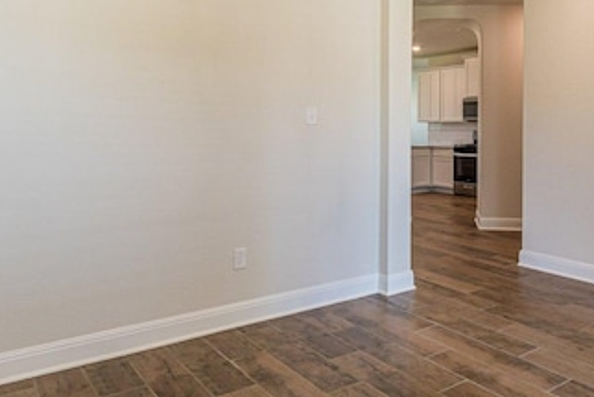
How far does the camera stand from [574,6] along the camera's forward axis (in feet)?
12.3

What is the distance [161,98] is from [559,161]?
325cm

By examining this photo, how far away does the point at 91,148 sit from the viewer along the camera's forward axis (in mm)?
2841

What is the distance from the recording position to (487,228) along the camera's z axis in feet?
19.9

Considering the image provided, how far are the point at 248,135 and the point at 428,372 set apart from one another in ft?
5.61

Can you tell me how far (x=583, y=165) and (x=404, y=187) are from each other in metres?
1.60

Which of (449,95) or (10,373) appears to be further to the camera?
(449,95)

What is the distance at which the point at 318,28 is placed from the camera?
3.39 meters

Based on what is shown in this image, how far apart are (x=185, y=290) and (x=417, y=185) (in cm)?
728

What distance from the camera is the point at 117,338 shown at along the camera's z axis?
3.05 m

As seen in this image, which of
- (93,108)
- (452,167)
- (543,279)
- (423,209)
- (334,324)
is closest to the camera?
(93,108)

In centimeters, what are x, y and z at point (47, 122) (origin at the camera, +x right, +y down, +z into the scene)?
(-120, -40, 273)

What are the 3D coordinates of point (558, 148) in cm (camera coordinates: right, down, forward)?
(229, -43, 410)

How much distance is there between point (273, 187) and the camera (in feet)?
11.1

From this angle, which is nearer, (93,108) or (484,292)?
(93,108)

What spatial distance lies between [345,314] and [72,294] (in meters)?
1.57

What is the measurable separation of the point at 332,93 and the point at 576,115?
2.13 metres

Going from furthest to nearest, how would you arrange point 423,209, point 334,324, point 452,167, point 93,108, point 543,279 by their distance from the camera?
point 452,167 → point 423,209 → point 543,279 → point 334,324 → point 93,108

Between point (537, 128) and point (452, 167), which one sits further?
point (452, 167)

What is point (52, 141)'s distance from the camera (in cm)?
276

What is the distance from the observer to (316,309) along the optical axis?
3.58 m

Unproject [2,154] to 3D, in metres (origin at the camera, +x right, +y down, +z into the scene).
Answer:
(-1.35, -0.24, 2.67)

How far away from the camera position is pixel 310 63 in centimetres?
340
